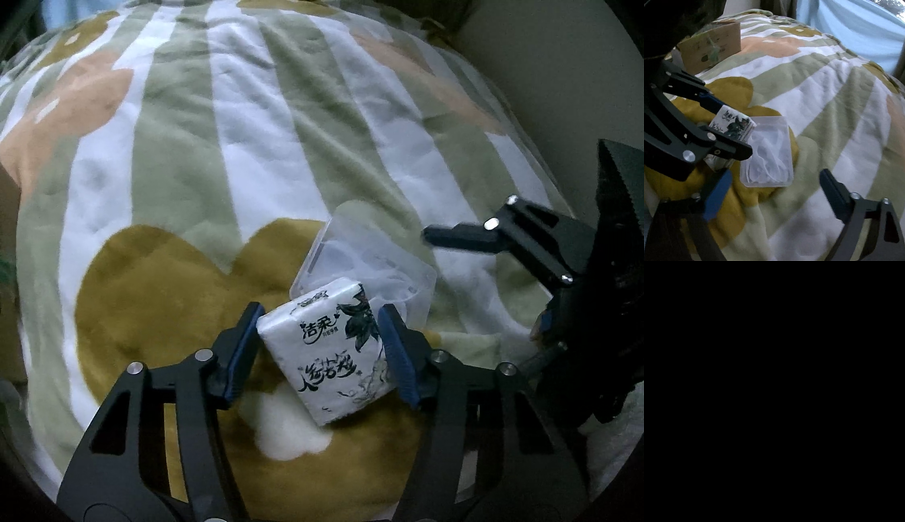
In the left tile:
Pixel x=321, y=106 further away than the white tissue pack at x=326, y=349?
yes
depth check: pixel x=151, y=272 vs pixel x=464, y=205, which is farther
pixel x=464, y=205
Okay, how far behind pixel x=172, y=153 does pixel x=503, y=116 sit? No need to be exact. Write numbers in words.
twenty-one centimetres
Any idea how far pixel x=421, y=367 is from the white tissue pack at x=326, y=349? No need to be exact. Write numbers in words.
four centimetres
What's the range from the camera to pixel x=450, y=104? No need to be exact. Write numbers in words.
twenty centimetres
